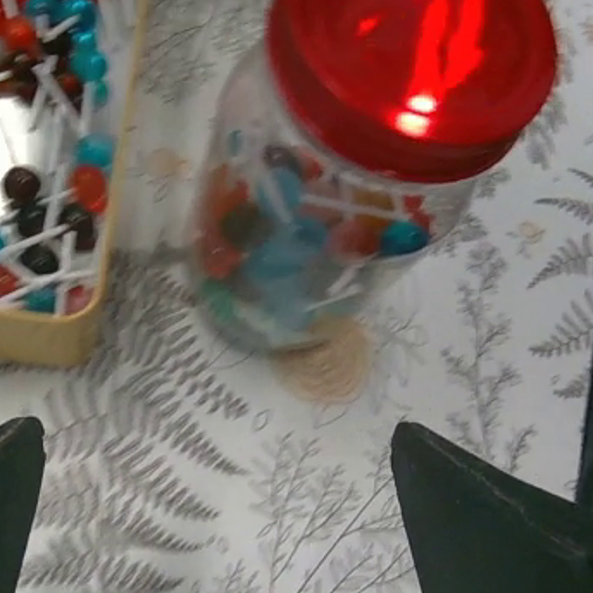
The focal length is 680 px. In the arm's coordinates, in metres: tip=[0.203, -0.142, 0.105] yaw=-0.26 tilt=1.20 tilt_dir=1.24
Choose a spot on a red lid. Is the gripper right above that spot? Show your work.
Red lid: at (414, 49)
Going straight down, the gripper lands at: (172, 489)
Error right in the image ≈ 0.032 m
Error up in the image ≈ 0.072 m
Image right, in the arm's axes = (cos(yaw), sin(yaw)) = (cos(-0.26), sin(-0.26)) = (0.966, -0.257)
Image up, in the arm's axes = (-sin(yaw), cos(yaw)) = (0.257, 0.966)
Move = error right · image right + error up · image up = 0.032 · (0.966, -0.257) + 0.072 · (0.257, 0.966) = (0.049, 0.061) m
Target = tip + move = (0.203, -0.142) + (0.049, 0.061) = (0.252, -0.081) m
Distance to move = √(0.049² + 0.061²) = 0.078 m
Lined up (within 0.02 m)? 0.078 ≥ 0.02, so no
